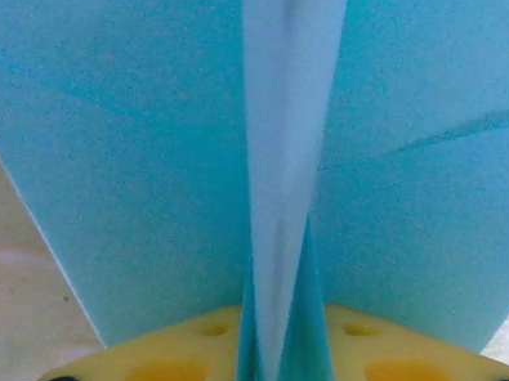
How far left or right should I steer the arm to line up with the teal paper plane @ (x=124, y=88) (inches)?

Left by 1.1 inches.

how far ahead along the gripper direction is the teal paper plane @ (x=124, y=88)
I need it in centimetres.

Approximately 1.0 centimetres.

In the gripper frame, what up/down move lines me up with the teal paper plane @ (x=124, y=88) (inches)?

Up by 1.5 inches.

